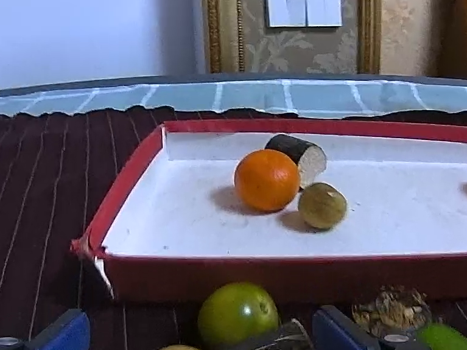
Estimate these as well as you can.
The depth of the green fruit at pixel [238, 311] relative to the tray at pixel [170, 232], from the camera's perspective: closer.
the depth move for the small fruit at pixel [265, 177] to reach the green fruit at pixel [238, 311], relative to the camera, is closer
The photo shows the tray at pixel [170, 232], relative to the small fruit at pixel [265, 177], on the left.
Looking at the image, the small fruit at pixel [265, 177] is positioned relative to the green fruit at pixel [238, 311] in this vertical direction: up.
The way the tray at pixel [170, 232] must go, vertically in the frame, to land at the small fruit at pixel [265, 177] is up.
